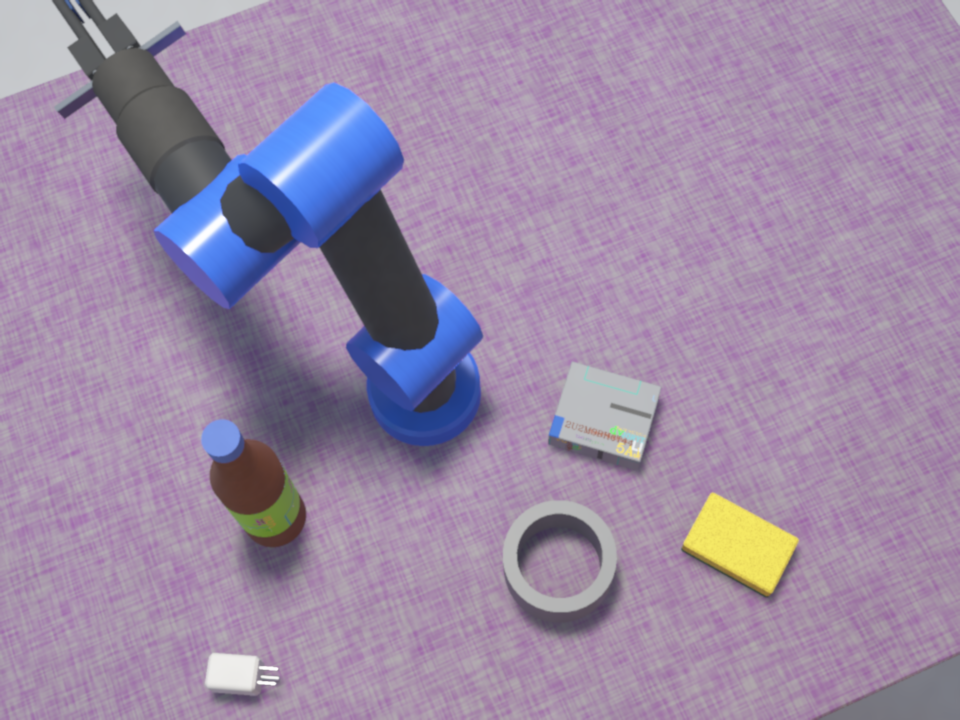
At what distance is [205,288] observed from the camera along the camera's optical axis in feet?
3.32

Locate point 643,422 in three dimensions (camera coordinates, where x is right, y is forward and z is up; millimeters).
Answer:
(152, 1202, -58)

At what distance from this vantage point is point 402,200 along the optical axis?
1.33m

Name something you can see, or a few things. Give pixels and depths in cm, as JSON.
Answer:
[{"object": "bottle", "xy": [253, 485], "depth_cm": 105.4}]

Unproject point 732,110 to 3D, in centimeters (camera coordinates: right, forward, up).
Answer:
(26.6, 135.9, 26.3)

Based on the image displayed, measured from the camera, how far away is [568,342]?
126.6cm

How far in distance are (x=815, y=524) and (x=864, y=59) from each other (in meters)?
0.52

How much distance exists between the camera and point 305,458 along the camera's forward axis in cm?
123.0

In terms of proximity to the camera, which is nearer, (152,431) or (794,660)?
(794,660)

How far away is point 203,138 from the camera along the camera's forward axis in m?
1.01

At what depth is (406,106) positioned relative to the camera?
4.509 feet

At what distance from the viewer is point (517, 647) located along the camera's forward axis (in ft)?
3.79

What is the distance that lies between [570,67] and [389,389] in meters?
0.46

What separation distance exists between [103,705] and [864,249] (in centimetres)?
84.7

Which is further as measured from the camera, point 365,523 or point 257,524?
point 365,523

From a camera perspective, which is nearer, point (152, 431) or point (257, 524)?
point (257, 524)

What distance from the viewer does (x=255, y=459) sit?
1.05m

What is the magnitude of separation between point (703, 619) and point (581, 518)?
14.4cm
